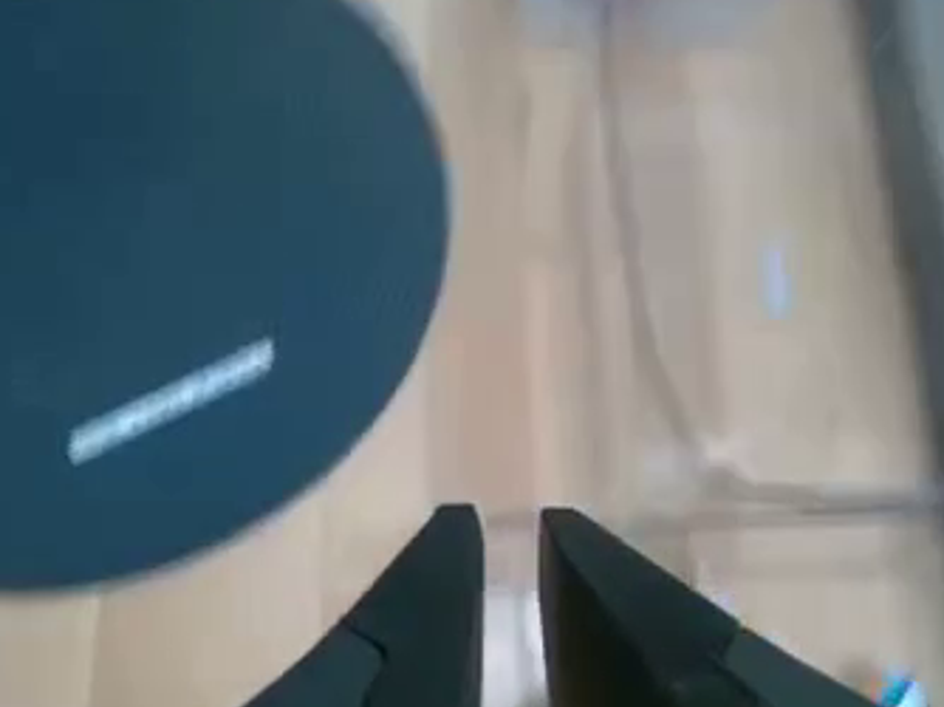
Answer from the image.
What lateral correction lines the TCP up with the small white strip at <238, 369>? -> Left 9.3 cm.
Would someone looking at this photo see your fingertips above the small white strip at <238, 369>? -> No.
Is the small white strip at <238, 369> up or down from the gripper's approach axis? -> Down.
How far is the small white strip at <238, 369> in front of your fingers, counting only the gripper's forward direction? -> 30.6 cm.
